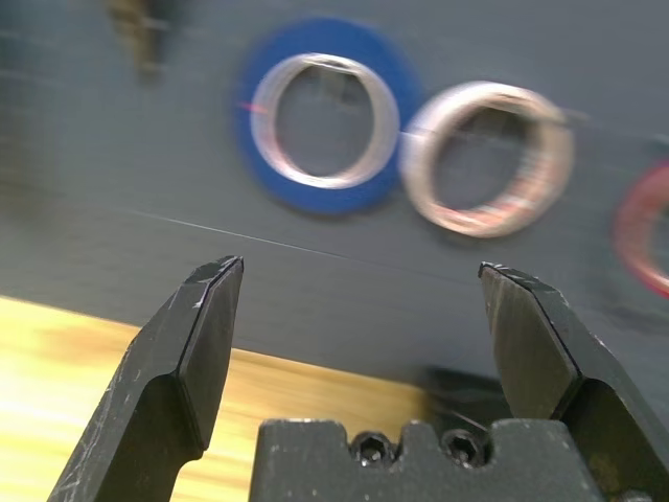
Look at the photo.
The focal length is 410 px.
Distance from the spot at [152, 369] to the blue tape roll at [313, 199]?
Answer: 6.5 inches
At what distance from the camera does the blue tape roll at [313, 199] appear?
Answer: 9.0 inches
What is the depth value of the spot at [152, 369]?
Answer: 2.9 inches
